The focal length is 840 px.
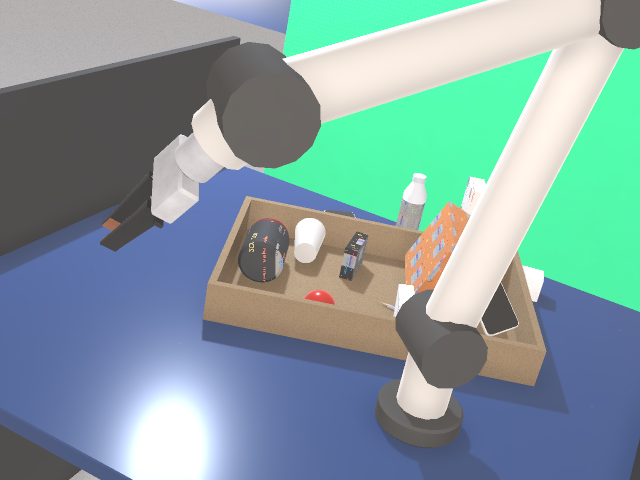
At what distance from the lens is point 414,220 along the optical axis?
1.928m

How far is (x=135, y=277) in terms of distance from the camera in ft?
5.169

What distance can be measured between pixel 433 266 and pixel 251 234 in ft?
1.178

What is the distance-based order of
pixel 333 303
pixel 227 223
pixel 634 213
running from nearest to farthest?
pixel 333 303 → pixel 227 223 → pixel 634 213

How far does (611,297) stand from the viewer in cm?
214.2

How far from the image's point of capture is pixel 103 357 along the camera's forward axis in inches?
52.69

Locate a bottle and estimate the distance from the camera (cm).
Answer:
(412, 203), 190.9 cm

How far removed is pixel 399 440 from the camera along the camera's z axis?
128.4 cm

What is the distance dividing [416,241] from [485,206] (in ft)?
2.046

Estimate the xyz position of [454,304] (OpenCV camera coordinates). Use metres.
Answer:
(0.194, 0.093, 1.206)

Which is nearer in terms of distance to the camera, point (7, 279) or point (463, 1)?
point (7, 279)

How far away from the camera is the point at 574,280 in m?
2.171

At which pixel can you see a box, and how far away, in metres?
[353,256], 1.684 metres

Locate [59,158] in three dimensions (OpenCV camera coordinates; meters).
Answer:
(-0.500, -0.157, 1.610)

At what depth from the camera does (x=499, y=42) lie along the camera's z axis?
97.1cm

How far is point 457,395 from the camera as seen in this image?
4.657 feet

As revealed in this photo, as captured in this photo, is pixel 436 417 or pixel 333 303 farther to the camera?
pixel 333 303

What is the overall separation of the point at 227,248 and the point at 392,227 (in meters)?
0.400

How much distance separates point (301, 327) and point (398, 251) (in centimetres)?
42.3
